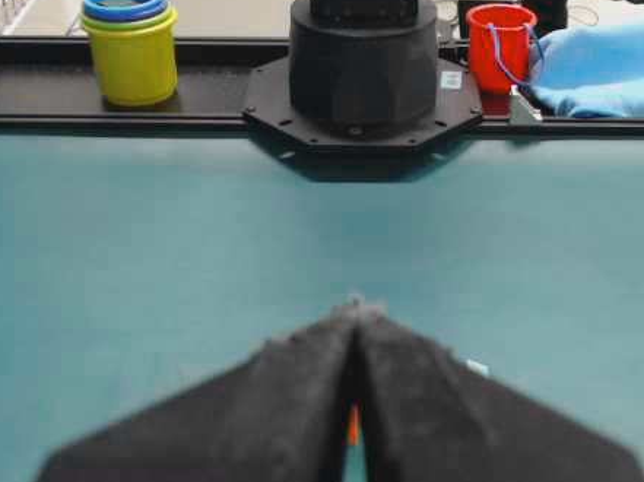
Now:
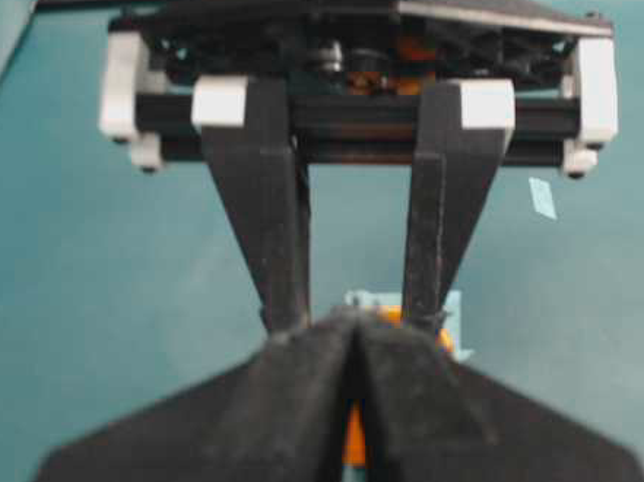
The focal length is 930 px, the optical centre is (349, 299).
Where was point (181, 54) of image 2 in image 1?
moved
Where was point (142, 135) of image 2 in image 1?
moved
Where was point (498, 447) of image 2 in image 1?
on the gripper
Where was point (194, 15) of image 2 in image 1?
moved
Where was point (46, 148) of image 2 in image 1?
out of view
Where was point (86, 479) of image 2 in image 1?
on the gripper
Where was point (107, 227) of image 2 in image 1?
out of view
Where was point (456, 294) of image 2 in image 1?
out of view
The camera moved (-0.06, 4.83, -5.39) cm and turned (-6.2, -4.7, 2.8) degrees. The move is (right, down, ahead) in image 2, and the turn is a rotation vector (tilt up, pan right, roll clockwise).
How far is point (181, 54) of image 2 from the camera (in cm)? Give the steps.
Same point in image 1: it moved, so can't triangulate
Depth by eye: about 23.7 cm
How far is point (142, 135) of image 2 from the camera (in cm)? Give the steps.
Same point in image 1: it moved, so can't triangulate
Depth by eye: about 23.8 cm
